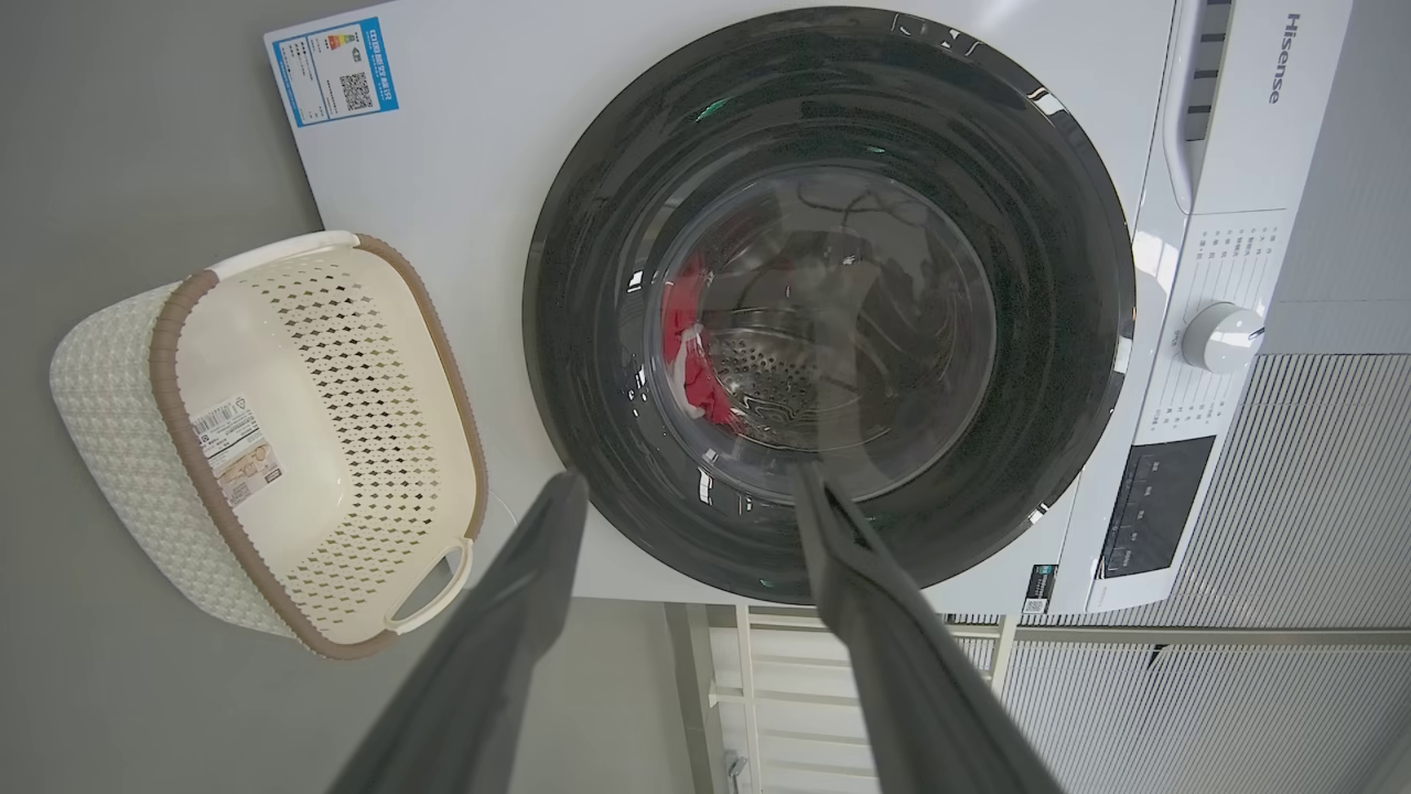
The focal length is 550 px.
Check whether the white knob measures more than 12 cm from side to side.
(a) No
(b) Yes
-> (a)
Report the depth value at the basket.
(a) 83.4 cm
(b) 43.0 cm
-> (b)
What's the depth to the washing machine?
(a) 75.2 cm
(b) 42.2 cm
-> (b)
